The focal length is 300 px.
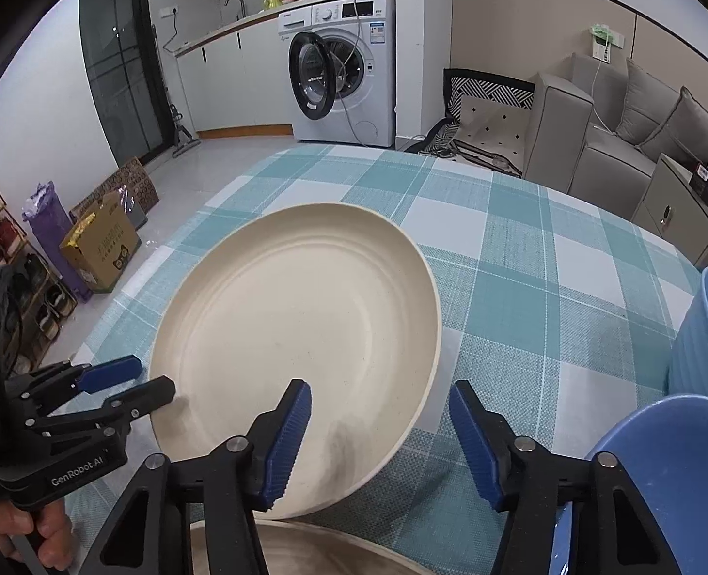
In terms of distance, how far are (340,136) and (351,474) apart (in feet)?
5.323

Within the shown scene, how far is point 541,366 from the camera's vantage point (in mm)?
164

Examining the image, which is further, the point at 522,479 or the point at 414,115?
the point at 414,115

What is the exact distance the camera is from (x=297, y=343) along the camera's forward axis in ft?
0.591

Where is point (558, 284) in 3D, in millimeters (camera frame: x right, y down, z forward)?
(172, -6, 208)

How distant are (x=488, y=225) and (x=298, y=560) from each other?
0.985ft

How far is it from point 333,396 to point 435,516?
88 mm

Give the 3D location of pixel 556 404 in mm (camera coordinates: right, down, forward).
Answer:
(127, 72, 145)

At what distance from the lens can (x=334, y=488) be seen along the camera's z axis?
11.3 centimetres

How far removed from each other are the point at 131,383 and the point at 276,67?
1855mm

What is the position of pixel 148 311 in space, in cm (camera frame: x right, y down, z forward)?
(-19.4, 1.7, 23.0)

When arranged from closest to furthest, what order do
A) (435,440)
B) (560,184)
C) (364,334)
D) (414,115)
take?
1. (435,440)
2. (364,334)
3. (560,184)
4. (414,115)

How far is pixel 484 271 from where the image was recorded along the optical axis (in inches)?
8.81

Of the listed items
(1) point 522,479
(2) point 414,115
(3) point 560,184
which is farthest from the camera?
(2) point 414,115

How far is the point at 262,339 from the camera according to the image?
0.186 m

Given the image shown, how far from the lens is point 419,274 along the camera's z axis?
0.517ft

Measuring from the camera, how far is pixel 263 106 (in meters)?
1.647

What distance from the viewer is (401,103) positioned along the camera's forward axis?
4.037ft

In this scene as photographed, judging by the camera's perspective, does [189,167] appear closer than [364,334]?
No

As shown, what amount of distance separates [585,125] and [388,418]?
1.132 metres

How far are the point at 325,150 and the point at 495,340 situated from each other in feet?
1.159

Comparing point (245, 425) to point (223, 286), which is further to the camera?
point (223, 286)

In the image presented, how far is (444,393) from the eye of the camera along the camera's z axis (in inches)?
6.37
